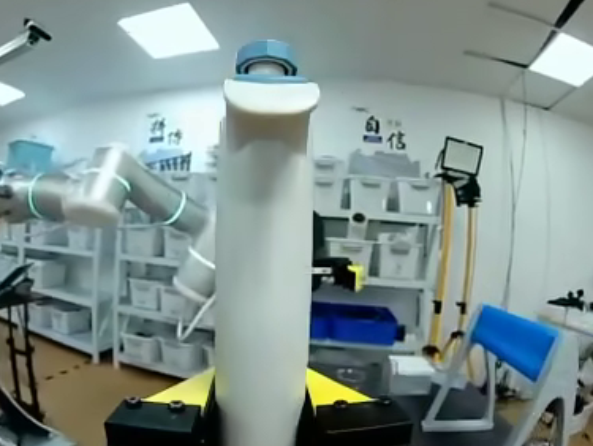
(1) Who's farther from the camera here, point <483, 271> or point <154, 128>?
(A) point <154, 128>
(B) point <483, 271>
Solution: A
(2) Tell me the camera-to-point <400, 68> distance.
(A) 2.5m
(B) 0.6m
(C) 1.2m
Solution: A
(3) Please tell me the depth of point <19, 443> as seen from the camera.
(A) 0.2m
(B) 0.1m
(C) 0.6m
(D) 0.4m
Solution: C
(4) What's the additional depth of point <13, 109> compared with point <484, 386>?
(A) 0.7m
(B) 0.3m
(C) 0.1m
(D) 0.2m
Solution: A
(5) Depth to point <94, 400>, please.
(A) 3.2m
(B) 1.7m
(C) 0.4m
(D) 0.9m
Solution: B
